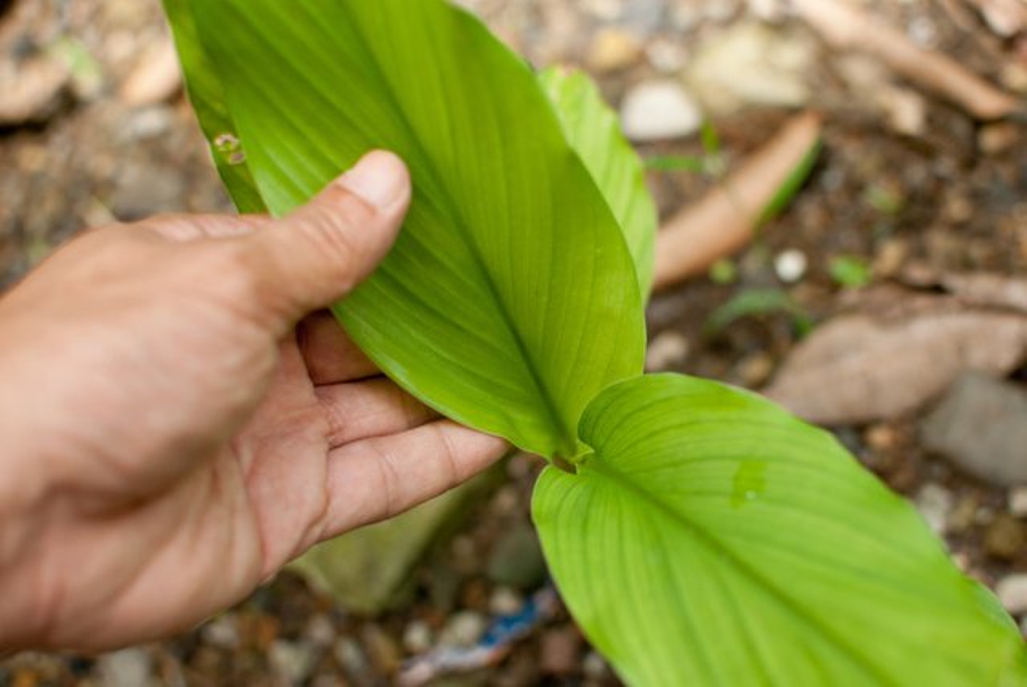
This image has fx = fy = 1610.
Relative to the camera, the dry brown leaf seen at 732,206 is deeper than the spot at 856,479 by 242 millimetres.
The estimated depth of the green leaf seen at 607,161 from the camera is 517 millimetres.
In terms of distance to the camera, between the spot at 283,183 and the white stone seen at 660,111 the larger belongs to the white stone seen at 660,111.
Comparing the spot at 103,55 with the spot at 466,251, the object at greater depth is the spot at 103,55.
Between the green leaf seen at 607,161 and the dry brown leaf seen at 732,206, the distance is 156 millimetres.
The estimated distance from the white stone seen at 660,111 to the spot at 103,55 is 271 millimetres.
